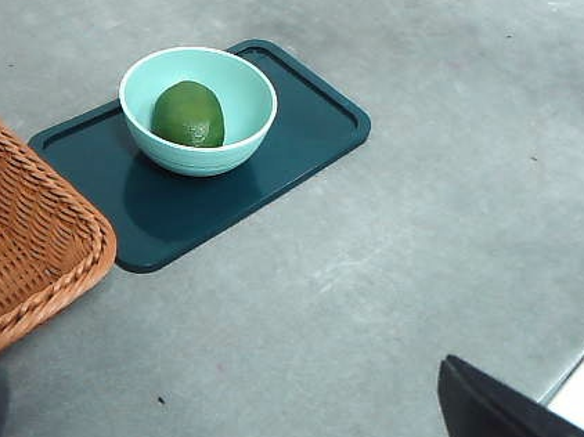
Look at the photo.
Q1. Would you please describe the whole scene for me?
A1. A dark teal tray with rounded corners lies on a mottled grey surface, and a light turquoise bowl with a green fruit inside sits on it. Part of an orange-brown woven basket is visible at the left edge. A dark object, possibly part of the gripper, pokes in at the bottom right, and the rest of the surface is mostly clear.

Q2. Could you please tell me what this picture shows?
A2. The picture shows a light turquoise bowl holding a green fruit, set on a dark teal tray beside a brown woven basket on a grey surface.

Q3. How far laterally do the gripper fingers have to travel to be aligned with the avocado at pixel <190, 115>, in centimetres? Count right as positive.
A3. -2.9

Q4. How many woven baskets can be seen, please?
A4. One woven basket.

